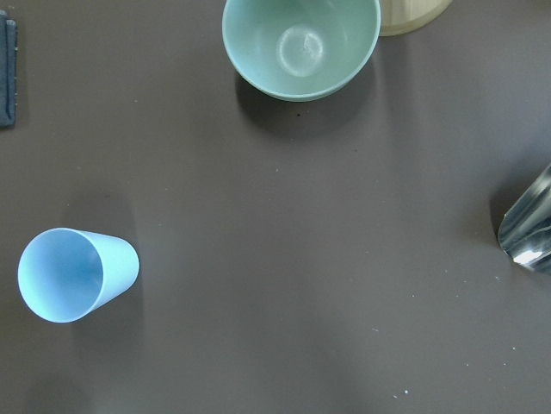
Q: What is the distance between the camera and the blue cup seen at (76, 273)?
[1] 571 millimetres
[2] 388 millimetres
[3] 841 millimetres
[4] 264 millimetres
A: 2
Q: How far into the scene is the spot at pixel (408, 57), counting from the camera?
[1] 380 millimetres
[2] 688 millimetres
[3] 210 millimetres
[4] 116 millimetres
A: 1
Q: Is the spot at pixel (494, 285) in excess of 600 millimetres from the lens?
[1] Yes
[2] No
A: 2
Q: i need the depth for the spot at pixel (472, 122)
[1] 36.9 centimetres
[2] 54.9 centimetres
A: 1
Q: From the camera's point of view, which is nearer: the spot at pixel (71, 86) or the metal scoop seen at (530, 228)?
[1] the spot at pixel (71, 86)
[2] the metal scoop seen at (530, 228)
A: 2
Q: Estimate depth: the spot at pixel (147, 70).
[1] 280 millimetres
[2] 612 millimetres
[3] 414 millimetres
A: 3
